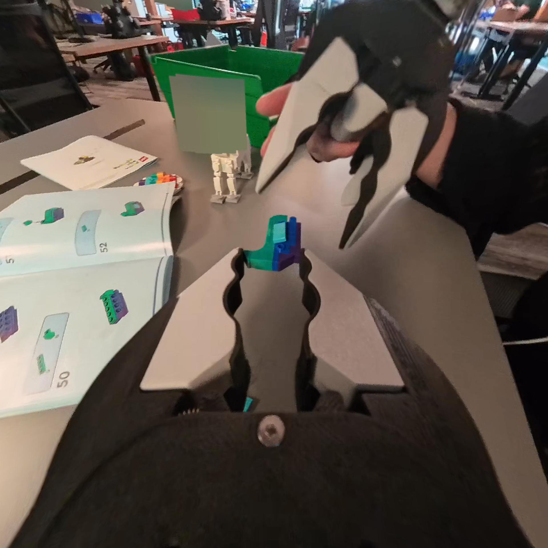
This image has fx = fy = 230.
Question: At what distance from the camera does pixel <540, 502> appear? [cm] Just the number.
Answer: 12.1

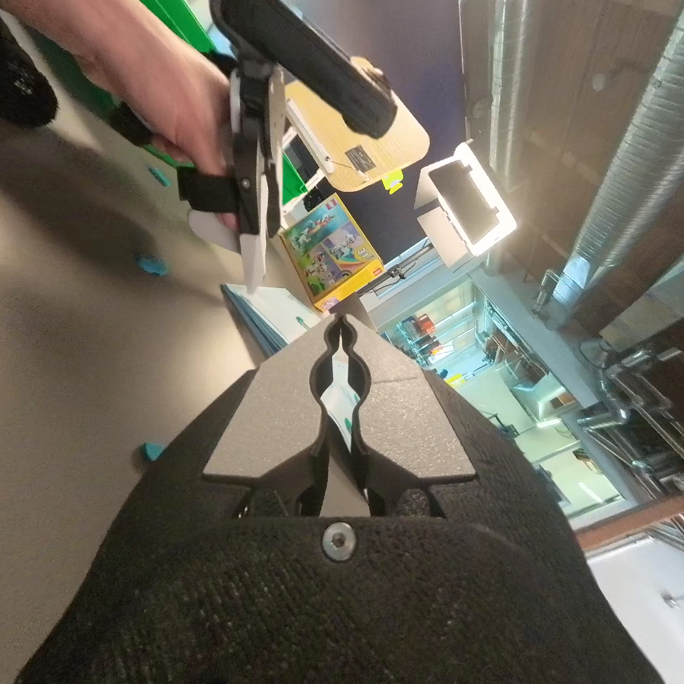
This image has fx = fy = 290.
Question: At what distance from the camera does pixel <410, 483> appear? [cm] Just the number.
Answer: 6.4

